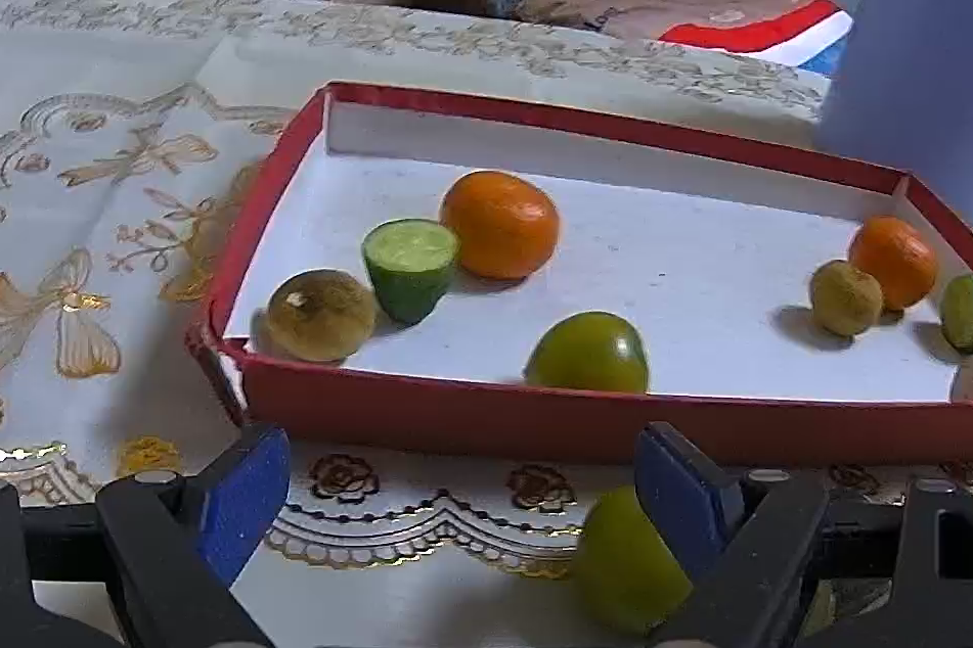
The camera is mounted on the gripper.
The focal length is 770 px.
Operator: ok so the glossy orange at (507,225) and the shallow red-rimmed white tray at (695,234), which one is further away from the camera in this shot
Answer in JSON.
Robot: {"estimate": "shallow red-rimmed white tray"}
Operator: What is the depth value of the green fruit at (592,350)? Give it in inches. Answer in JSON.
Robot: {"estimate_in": 8.2}
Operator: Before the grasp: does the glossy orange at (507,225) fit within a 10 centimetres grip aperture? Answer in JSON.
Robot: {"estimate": true}
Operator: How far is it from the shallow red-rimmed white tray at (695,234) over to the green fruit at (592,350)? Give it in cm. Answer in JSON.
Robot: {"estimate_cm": 15.0}
